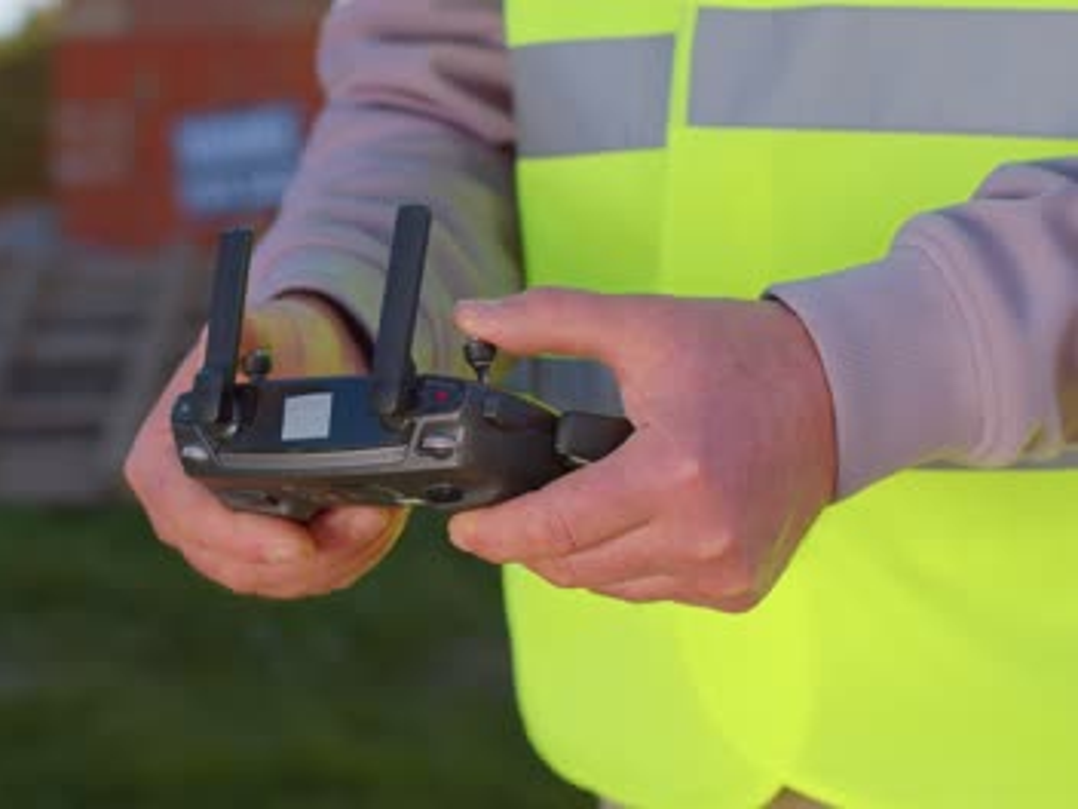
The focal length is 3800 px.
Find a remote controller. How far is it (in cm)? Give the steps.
Position in the image: (369, 415)
Endpoints: (179, 396), (620, 439)
Apparent span = √((620 − 179)² + (439 − 396)²) = 443 px
Actual span ≈ 15.0 cm
Distance from the camera = focal length × actual span / apparent span = 3800 × 15.0 / 443 = 128.7 cm
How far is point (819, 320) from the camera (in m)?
1.271
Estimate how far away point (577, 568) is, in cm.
127.8
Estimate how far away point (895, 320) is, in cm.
127.3
